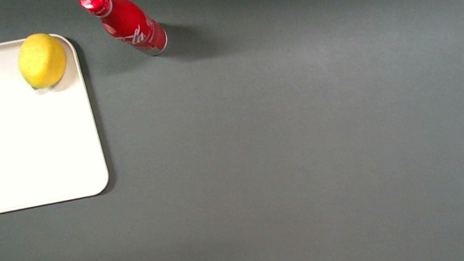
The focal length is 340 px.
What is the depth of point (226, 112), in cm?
57.0
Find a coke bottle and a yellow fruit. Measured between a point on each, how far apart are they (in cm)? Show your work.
Coke bottle: pixel (125, 19), depth ≈ 43.3 cm
Yellow fruit: pixel (41, 60), depth ≈ 50.5 cm
Gap across the image ≈ 16.1 cm
Depth gap = 50.5 − 43.3 = 7.2 cm
Straight-line distance = √(gap across the image² + depth gap²) = √(16.1² + 7.2²) = 17.6 cm
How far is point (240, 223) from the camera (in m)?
0.593
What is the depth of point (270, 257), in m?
0.601
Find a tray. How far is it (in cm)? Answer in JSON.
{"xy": [44, 153], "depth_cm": 57.0}
